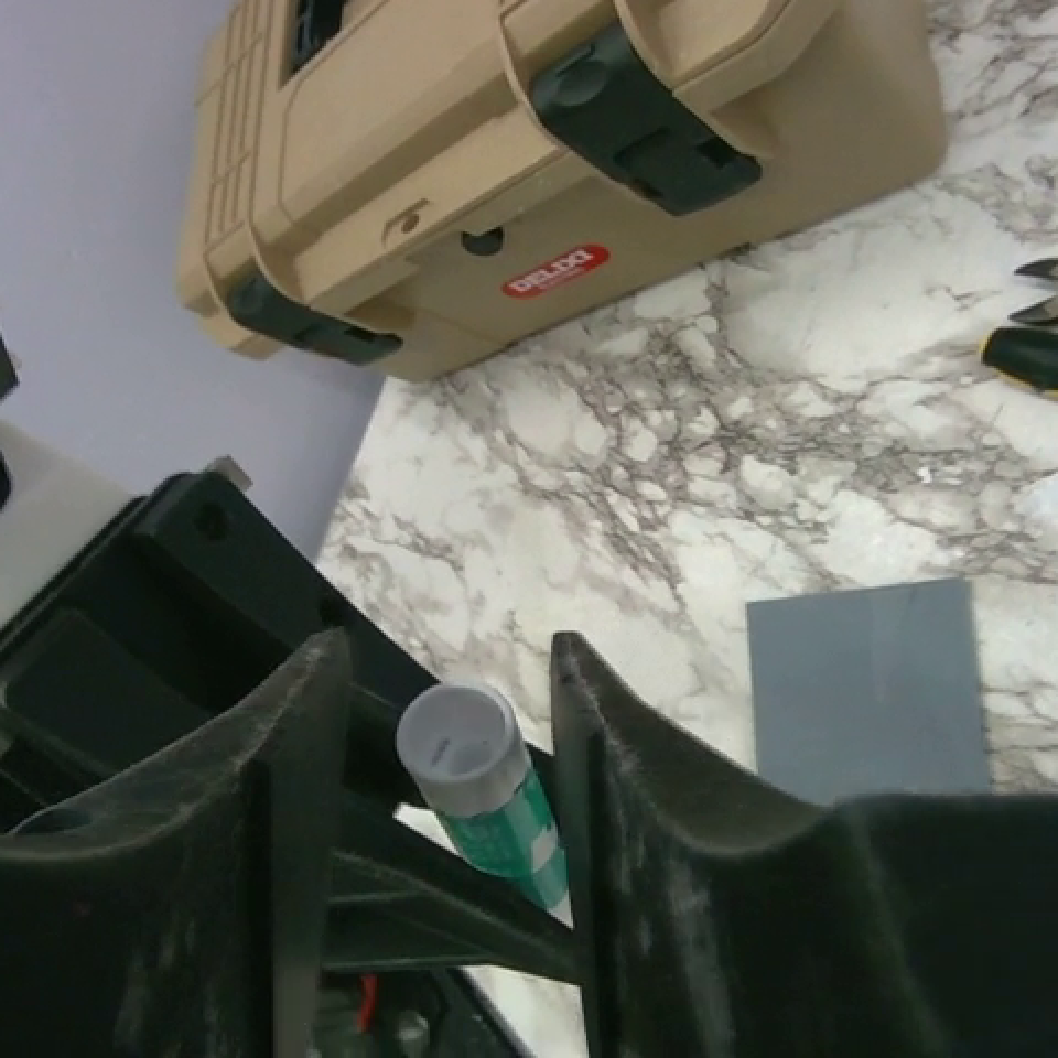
Seen from the camera, the green-and-white glue stick lies at a depth of 141 mm.
To grasp the green-and-white glue stick, the gripper must open about 19 mm.
